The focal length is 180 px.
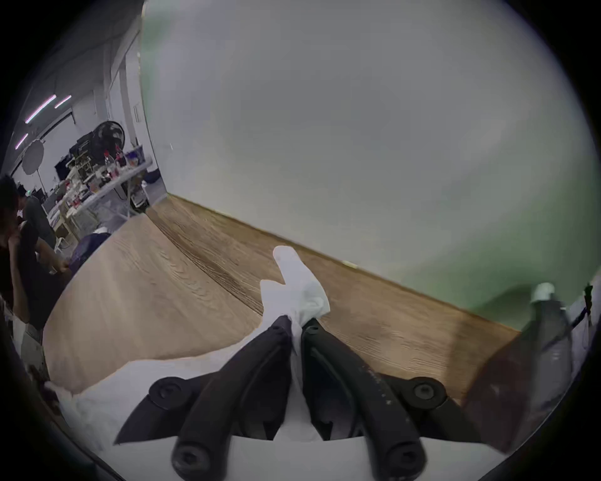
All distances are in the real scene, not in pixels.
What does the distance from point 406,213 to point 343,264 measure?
13.4 cm

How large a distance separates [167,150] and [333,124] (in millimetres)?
380

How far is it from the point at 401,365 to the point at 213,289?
29.8 centimetres

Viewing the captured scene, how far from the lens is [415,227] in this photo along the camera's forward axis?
0.598 ft

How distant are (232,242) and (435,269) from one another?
338 mm

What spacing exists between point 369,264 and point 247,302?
189 millimetres

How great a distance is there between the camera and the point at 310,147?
0.596 ft

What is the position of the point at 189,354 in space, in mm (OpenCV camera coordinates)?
(-148, 152, 175)

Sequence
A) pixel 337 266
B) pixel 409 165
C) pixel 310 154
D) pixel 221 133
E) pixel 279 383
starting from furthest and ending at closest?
pixel 337 266 > pixel 221 133 > pixel 310 154 > pixel 409 165 > pixel 279 383

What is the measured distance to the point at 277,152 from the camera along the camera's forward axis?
0.204m

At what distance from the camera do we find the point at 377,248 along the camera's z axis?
0.229 m

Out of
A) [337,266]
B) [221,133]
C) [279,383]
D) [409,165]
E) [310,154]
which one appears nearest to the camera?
[279,383]

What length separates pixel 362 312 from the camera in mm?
236

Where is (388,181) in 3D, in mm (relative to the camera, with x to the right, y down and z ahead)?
(93, -63, 166)

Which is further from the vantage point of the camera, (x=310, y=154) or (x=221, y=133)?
(x=221, y=133)

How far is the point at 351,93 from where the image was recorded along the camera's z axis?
0.407 ft

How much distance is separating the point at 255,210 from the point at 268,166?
93mm

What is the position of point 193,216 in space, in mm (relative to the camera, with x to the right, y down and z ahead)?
(-248, -56, 362)

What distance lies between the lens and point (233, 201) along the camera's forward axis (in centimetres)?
30.6

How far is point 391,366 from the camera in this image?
7.05 inches

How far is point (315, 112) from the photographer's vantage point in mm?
151

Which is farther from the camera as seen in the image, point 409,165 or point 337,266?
point 337,266

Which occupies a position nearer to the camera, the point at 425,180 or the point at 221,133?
the point at 425,180
